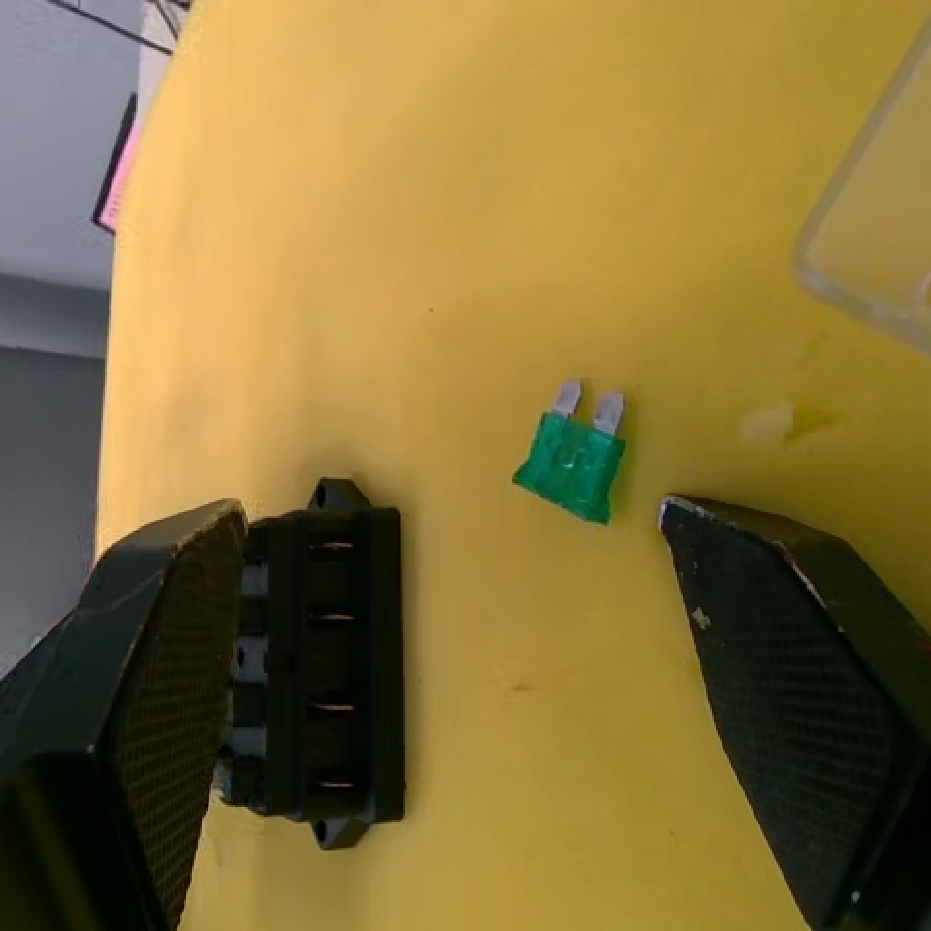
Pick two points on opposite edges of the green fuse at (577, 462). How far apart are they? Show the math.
Actual span: about 1.7 cm
Opposite edges: (559, 503), (609, 394)
Apparent span = sqrt((609 - 559)^2 + (503 - 394)^2) = 120 px
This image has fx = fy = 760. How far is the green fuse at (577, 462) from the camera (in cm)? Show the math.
Distance = focal length * actual span / apparent span = 760 * 1.7 / 120 = 10.8 cm
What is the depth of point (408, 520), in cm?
15.2
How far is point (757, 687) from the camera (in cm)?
7.8
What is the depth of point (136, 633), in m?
0.06
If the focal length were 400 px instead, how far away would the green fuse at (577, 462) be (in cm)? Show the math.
Distance = focal length * actual span / apparent span = 400 * 1.7 / 120 = 5.7 cm
